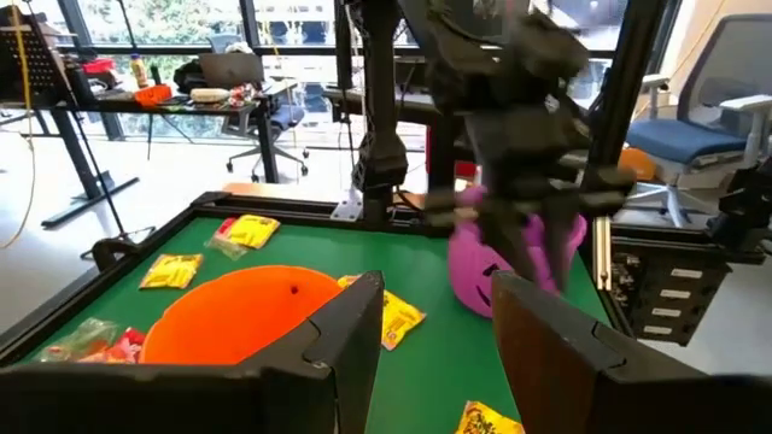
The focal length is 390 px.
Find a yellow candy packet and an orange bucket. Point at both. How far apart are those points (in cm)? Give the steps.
Yellow candy packet: at (250, 233), depth ≈ 69.3 cm
Orange bucket: at (229, 318), depth ≈ 39.1 cm
Offset in the image plane ≈ 11.6 cm
Depth offset = 69.3 - 39.1 = 30.2 cm
Distance = sqrt(offset in the image plane^2 + depth offset^2) = sqrt(11.6^2 + 30.2^2) = 32.4 cm
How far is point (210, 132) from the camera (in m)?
3.57
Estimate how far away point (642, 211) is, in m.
2.46
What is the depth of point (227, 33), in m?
3.15
